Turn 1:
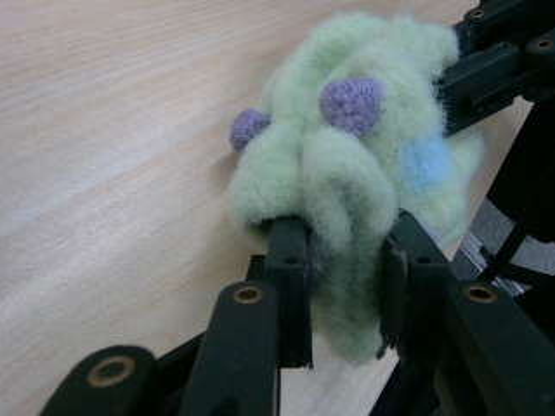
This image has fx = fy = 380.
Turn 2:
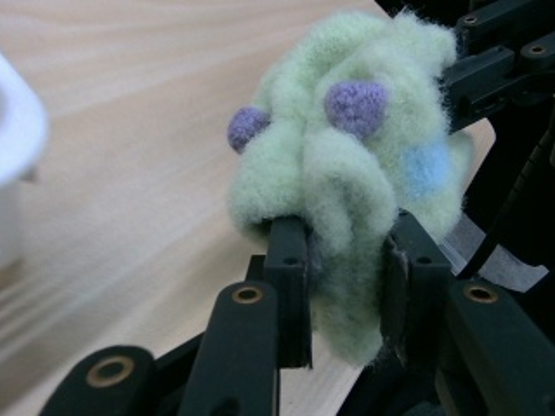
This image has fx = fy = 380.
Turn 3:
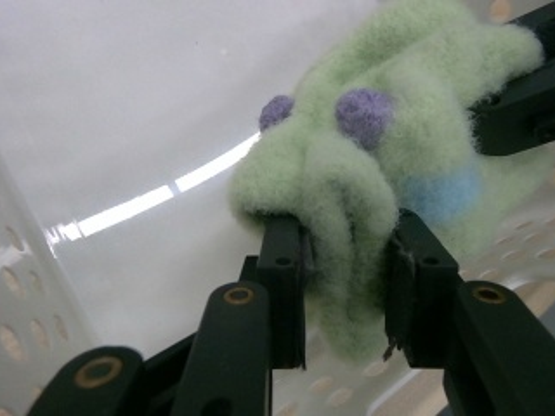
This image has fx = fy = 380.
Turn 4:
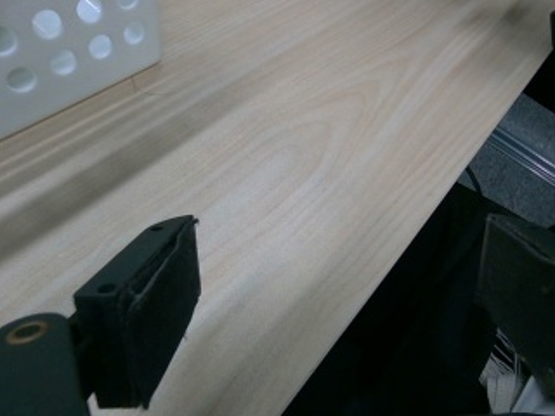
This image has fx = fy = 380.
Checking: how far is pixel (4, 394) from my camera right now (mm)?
52 millimeters
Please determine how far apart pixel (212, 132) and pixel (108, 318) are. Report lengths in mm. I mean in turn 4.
113 millimeters
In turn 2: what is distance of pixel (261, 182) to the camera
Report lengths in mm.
91 millimeters
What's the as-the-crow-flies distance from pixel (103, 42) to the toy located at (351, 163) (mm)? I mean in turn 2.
196 millimeters
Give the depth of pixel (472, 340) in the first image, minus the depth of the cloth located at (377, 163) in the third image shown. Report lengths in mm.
-38 millimeters
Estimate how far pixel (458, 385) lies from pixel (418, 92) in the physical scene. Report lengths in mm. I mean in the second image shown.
67 millimeters
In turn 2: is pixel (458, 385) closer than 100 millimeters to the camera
yes
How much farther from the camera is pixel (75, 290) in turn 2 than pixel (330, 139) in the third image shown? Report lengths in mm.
62 millimeters
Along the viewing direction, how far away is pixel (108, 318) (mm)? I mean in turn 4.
64 millimeters
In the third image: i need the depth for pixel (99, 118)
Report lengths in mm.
153 millimeters
